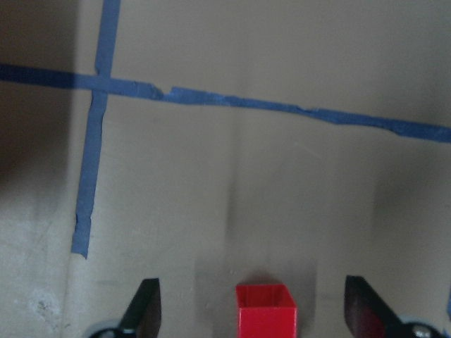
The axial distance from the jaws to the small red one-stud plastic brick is 1.5 cm.
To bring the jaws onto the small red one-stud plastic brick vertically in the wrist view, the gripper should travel 1.7 cm down.
